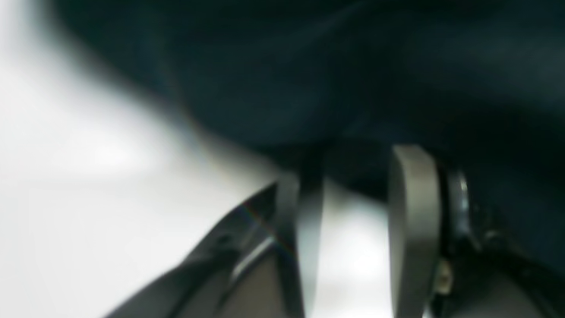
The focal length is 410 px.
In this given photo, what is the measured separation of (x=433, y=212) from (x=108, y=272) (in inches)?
4.26

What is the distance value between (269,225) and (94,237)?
77 mm

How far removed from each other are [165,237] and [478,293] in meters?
0.099

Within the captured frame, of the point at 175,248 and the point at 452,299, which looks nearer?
the point at 452,299

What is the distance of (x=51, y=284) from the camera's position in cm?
14.6

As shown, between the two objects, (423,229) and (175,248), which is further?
(175,248)

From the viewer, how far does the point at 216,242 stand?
85mm

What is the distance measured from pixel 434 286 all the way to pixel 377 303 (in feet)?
0.190

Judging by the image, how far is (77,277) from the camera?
144 mm

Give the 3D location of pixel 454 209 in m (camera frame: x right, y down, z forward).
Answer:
(0.036, 0.010, 0.081)

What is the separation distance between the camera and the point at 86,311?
14.6 cm

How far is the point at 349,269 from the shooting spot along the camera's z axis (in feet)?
0.453

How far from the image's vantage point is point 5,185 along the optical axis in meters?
0.142

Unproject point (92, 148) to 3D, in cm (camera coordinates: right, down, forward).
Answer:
(-5.5, -0.2, 13.8)

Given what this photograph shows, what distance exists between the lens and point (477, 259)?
0.073 m

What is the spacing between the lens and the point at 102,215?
0.140 m

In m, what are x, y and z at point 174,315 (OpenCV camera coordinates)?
(-0.016, 0.024, 0.065)

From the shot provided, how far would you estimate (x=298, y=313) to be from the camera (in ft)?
0.316

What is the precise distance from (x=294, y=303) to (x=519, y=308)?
0.050 metres

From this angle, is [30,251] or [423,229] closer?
[423,229]
